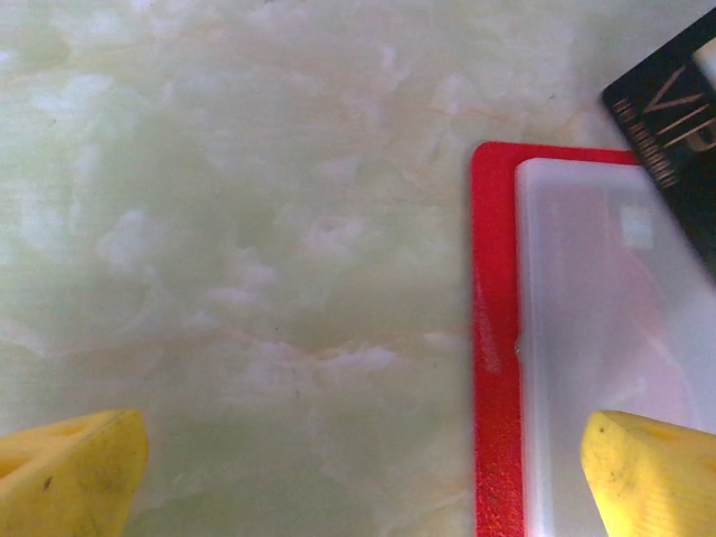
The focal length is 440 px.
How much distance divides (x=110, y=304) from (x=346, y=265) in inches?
2.23

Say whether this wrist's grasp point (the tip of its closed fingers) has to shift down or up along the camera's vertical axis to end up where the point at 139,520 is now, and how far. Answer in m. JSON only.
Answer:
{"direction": "down", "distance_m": 0.026}

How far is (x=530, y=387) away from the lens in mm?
108

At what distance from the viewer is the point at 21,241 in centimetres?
10.3

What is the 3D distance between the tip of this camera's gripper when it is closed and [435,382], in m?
0.022

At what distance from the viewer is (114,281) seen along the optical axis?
0.341ft

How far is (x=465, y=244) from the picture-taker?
0.114 metres

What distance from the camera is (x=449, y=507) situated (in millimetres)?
103

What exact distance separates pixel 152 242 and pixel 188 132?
1.17 inches

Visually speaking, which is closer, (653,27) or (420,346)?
(420,346)

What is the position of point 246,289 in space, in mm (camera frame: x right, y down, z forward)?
(-27, 5, 107)

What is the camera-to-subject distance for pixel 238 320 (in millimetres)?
105

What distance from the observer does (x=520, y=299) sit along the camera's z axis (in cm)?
11.1

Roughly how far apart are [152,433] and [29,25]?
0.108 m

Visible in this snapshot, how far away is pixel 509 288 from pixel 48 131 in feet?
0.401

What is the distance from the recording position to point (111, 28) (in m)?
0.115

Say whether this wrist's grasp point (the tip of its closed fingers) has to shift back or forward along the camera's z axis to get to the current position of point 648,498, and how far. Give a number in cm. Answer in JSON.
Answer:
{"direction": "back", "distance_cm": 2.2}

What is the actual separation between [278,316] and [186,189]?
39 mm

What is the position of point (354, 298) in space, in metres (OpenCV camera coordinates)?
(-0.001, 0.007, 0.109)

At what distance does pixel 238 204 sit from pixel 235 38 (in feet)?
0.154

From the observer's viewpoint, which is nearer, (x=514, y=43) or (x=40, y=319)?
(x=40, y=319)

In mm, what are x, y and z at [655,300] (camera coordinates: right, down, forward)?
(80, 9, 117)

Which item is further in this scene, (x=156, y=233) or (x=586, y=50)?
(x=586, y=50)

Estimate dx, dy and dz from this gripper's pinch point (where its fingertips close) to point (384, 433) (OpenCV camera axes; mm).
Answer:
(5, 9, 9)

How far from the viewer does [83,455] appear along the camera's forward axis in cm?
7.5
